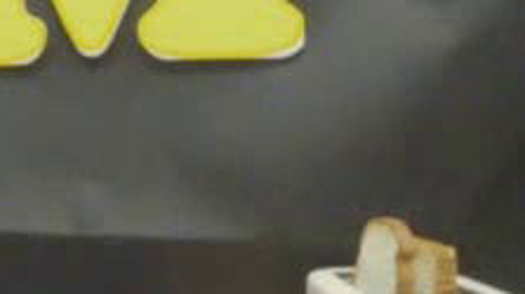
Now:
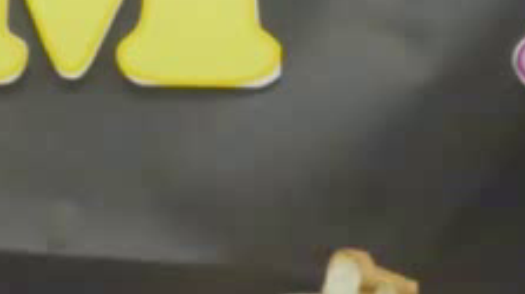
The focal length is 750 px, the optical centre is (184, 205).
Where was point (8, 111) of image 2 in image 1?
[28, 92]
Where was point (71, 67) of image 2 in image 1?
[92, 45]
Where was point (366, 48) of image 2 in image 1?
[389, 15]
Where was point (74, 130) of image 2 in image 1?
[97, 109]
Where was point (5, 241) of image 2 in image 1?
[31, 224]
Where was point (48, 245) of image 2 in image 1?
[74, 227]
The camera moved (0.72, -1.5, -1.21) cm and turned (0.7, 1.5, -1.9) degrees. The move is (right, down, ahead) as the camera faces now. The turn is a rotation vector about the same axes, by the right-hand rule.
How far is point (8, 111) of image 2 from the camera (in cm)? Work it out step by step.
In image 1: (28, 92)
Lens distortion: too large to triangulate
Depth by eye: about 66.4 cm
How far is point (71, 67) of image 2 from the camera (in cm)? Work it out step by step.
In image 1: (92, 45)
Lens distortion: too large to triangulate
Depth by eye: about 65.8 cm
